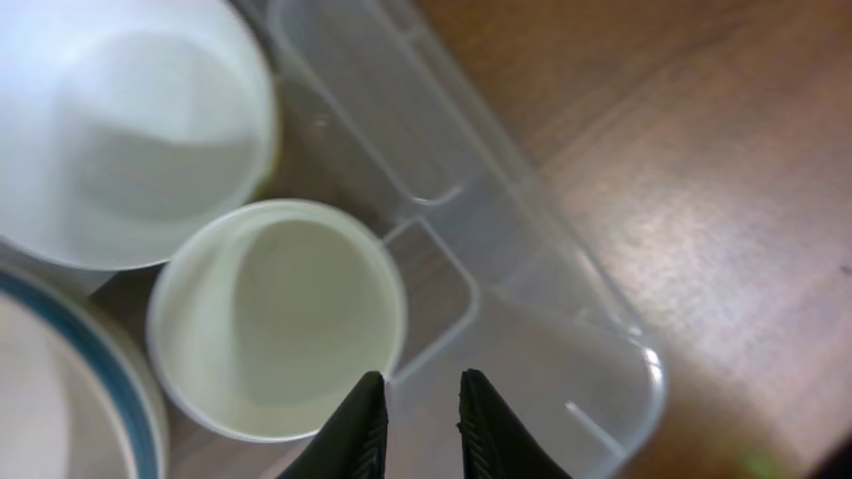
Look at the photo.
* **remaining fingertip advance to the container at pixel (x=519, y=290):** 0.156 m
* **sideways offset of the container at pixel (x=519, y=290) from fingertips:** right 0.057 m
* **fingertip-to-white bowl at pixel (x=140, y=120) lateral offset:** left 0.135 m
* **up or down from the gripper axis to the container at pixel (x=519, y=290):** down
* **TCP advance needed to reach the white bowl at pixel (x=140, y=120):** 0.135 m
